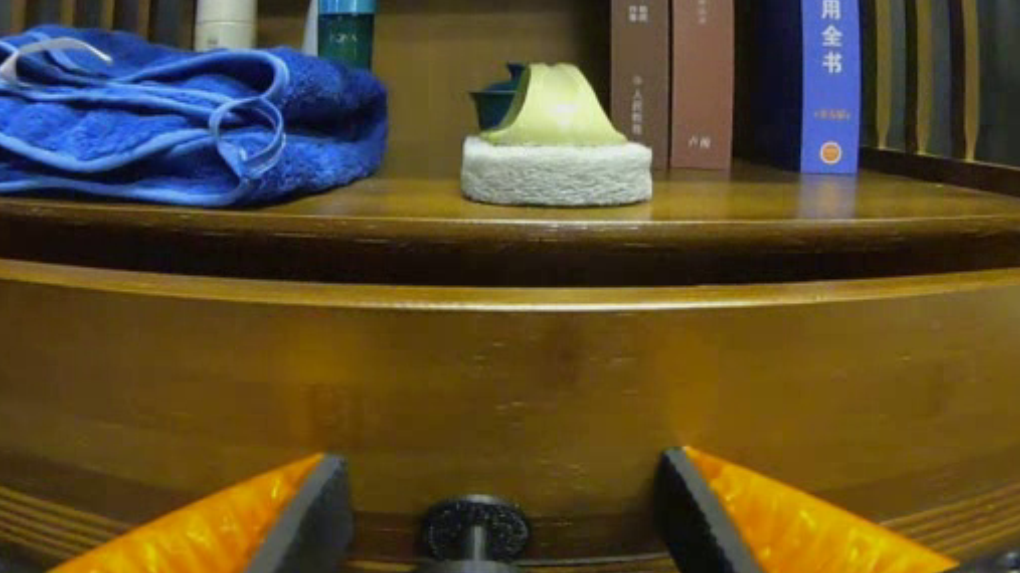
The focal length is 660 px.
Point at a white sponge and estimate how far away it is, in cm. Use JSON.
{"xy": [550, 175], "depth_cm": 22.5}
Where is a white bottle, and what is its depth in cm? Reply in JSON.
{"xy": [228, 9], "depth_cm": 39.6}
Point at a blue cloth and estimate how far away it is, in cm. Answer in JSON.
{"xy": [113, 115], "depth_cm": 21.0}
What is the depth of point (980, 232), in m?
0.20
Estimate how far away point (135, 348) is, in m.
0.14
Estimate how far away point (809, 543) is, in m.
0.09
